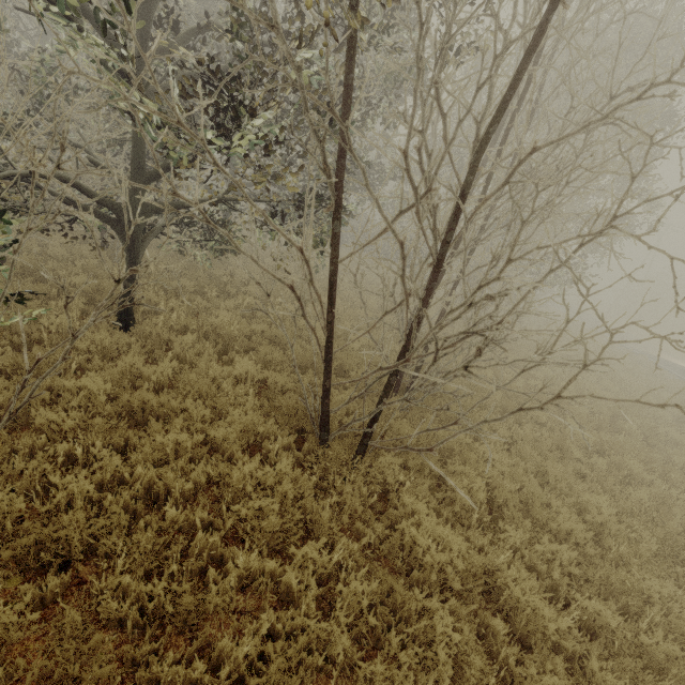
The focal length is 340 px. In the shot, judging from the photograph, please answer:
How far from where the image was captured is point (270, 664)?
2.84 meters

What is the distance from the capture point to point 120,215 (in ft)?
21.2

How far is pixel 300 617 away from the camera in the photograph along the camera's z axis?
3469mm

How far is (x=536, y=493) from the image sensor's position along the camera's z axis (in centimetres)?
606

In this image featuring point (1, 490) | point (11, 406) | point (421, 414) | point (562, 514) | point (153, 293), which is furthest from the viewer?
point (153, 293)

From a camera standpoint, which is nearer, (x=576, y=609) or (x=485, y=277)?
(x=485, y=277)

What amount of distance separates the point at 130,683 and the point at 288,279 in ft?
41.9

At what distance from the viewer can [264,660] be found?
10.4 feet

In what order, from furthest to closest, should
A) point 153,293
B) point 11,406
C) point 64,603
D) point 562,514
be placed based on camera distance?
point 153,293 → point 562,514 → point 64,603 → point 11,406

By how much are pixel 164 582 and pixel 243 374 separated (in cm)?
389

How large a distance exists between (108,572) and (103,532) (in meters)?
0.38

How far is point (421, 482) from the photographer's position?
542cm

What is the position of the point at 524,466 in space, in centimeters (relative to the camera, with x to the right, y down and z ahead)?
(365, 248, 686)

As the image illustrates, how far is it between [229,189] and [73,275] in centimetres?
685

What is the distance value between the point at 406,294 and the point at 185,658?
4.10 meters

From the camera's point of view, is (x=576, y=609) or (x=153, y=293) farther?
(x=153, y=293)

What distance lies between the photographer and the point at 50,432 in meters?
4.42

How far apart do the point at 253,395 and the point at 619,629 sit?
6131 mm

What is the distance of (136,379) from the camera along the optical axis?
616 cm

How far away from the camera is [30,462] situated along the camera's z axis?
376cm

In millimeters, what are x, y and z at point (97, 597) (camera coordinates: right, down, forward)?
(-2280, 2380, 3193)

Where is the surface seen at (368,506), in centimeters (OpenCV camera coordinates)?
(40, 249, 520)
